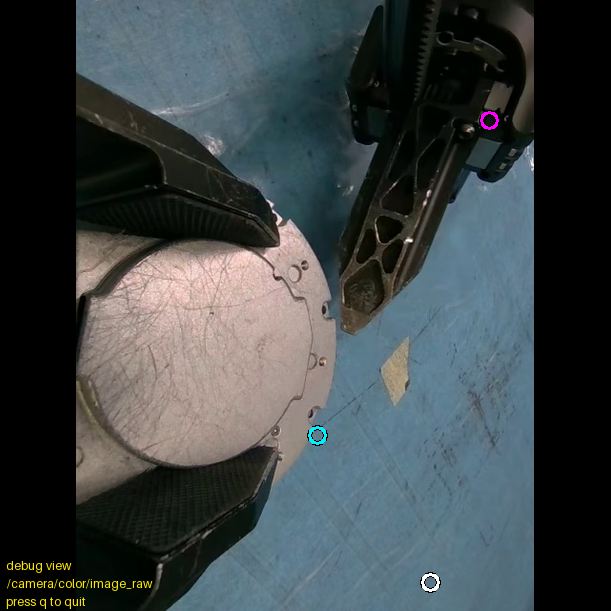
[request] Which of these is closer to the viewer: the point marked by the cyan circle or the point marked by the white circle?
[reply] The point marked by the cyan circle
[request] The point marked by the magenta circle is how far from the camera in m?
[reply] Roughly 0.110 m
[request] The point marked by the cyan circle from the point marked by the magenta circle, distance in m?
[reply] Roughly 0.137 m
